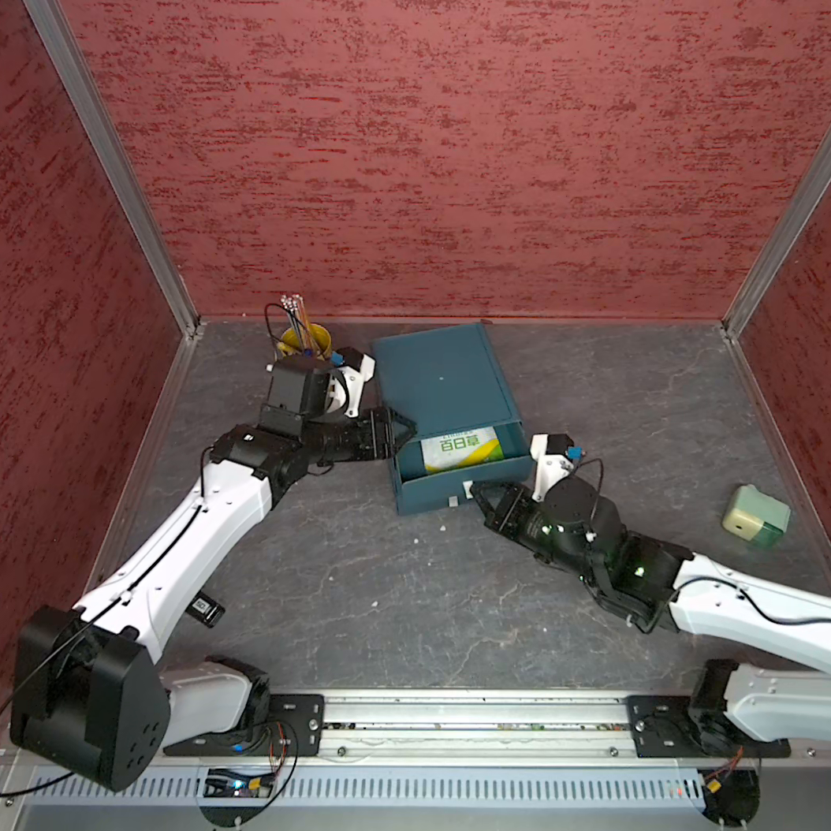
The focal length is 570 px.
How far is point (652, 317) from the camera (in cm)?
126.7
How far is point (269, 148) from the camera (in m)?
0.96
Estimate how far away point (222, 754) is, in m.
0.73
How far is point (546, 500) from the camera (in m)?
0.60
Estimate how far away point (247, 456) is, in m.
0.56
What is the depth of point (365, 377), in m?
0.75
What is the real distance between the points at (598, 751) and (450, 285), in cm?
84.1
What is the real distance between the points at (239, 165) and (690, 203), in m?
0.81
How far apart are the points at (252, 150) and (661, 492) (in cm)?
90.8
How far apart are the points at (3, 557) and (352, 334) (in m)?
0.69
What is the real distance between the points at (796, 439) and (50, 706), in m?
1.17
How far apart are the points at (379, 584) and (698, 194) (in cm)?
87.3
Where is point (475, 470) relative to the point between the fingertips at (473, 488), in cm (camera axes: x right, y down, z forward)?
0.1, -2.8, -1.7
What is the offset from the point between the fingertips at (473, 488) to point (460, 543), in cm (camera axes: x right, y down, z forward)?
-1.1, 11.8, 14.6
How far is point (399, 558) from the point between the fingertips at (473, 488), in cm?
21.7
